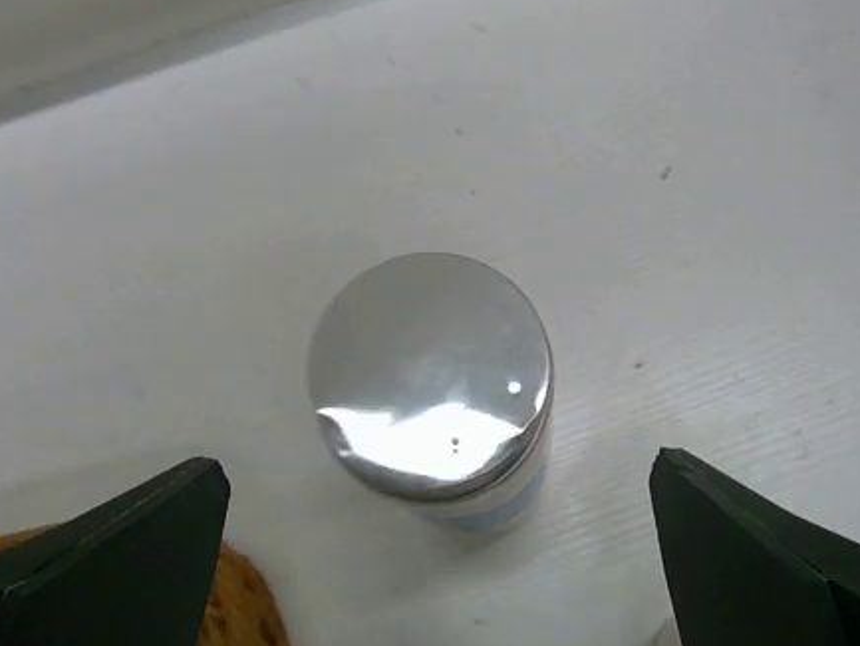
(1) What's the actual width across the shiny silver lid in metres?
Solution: 0.058 metres
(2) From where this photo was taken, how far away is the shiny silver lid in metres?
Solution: 0.180 metres
